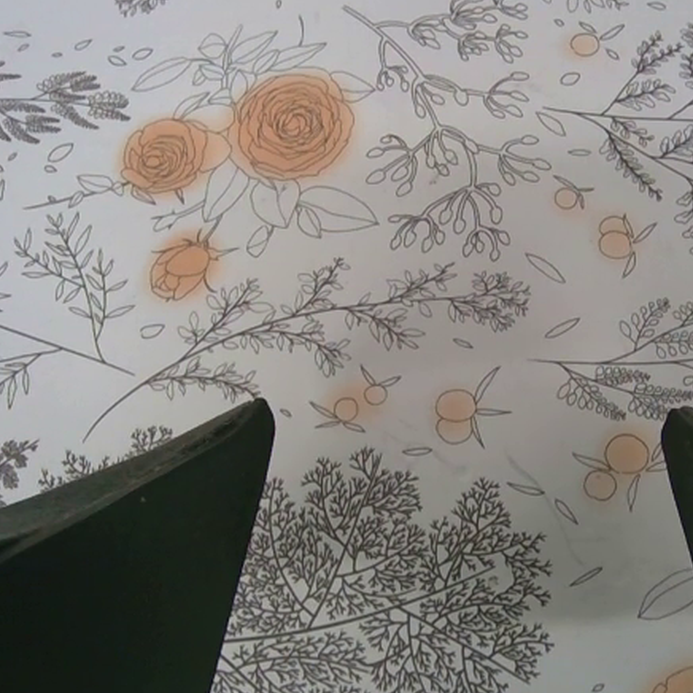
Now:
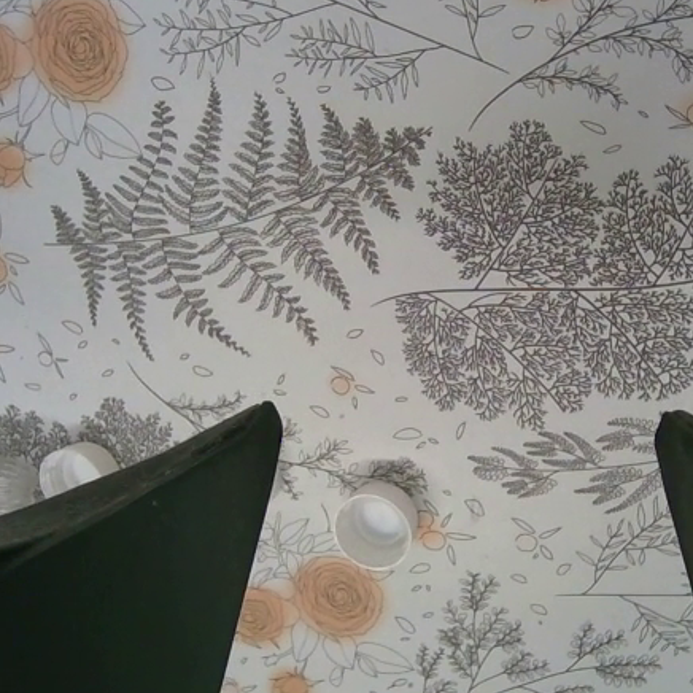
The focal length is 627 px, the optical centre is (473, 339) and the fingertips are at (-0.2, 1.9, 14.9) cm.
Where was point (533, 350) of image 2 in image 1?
out of view
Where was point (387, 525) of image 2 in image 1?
out of view
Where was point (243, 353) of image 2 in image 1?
out of view
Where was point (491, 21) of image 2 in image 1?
[118, 322]
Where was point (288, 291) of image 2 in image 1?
out of view
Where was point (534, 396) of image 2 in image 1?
out of view
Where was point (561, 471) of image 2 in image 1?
out of view
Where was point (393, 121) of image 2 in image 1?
out of view
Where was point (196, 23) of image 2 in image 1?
out of view
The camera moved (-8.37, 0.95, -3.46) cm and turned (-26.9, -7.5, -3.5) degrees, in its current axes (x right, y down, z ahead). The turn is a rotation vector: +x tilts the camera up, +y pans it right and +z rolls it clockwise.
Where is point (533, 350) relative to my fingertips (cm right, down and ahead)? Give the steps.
Same point in image 1: out of view, so can't triangulate
Depth ≈ 22.6 cm
Right of the camera = (x − centre x) × depth ÷ focal length = (533 − 473) × 22.6 ÷ 627 = 2.2 cm
Down from the camera = (y − centre y) × depth ÷ focal length = (350 − 339) × 22.6 ÷ 627 = 0.4 cm
From the fingertips = (right, down, depth) − fingertips = (2.2, 0.4, 22.6) − (-0.2, 1.9, 14.9) = (2.4, -1.5, 7.7) cm
Between the fingers? no
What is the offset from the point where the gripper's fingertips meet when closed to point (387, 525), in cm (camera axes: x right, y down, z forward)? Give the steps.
Same point in image 1: out of view, so can't triangulate
Depth ≈ 24.1 cm
Right of the camera = (x − centre x) × depth ÷ focal length = (387 − 473) × 24.1 ÷ 627 = -3.3 cm
Down from the camera = (y − centre y) × depth ÷ focal length = (525 − 339) × 24.1 ÷ 627 = 7.1 cm
From the fingertips = (right, down, depth) − fingertips = (-3.3, 7.1, 24.1) − (-0.2, 1.9, 14.9) = (-3.1, 5.2, 9.2) cm
Between the fingers? no
